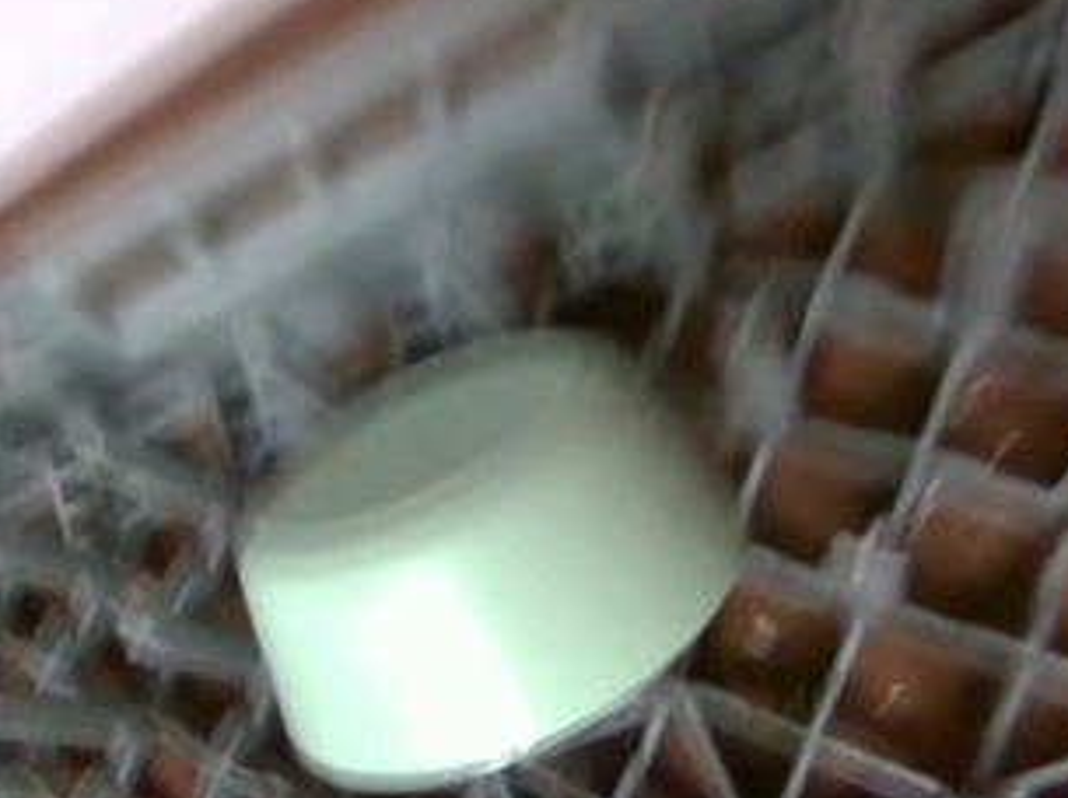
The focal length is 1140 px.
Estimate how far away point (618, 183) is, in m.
0.34
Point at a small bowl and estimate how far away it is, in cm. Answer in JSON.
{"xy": [495, 540], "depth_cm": 24.1}
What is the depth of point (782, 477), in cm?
30.8
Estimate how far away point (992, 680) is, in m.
0.28
